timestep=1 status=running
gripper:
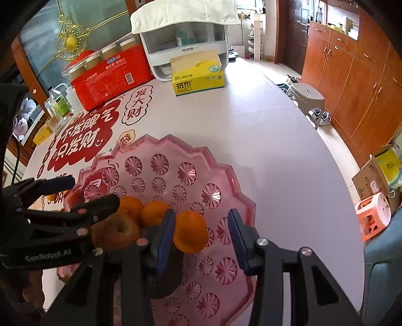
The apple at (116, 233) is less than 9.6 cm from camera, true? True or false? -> False.
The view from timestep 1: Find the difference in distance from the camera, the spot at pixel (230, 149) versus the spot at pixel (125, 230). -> 11.9 cm.
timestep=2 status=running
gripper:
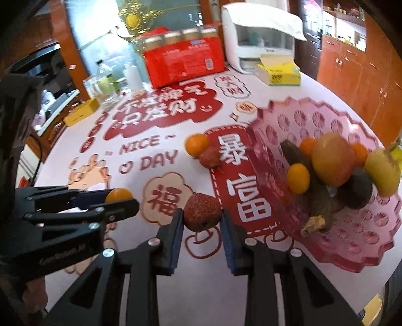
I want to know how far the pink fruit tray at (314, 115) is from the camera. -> 20.5 cm.
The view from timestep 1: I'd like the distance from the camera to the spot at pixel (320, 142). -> 23.7 cm.
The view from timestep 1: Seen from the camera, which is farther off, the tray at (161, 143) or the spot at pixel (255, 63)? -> The spot at pixel (255, 63).
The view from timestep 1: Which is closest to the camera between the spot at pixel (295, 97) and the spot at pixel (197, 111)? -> The spot at pixel (197, 111).
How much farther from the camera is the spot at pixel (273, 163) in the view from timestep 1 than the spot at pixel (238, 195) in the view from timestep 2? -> 3.3 cm.
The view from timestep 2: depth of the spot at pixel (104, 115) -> 43.2 cm.
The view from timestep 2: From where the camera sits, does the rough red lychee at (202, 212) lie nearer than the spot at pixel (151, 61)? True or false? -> True.
